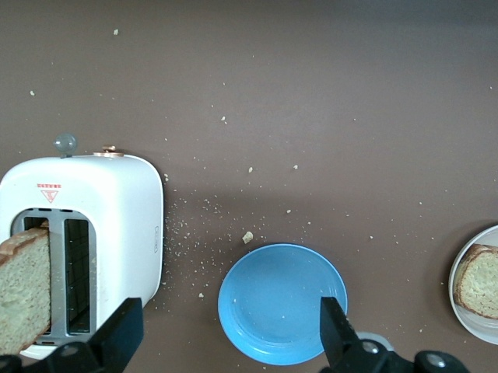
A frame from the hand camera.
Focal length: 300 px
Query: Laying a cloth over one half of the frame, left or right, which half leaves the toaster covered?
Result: left
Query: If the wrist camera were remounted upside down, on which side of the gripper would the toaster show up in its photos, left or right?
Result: right
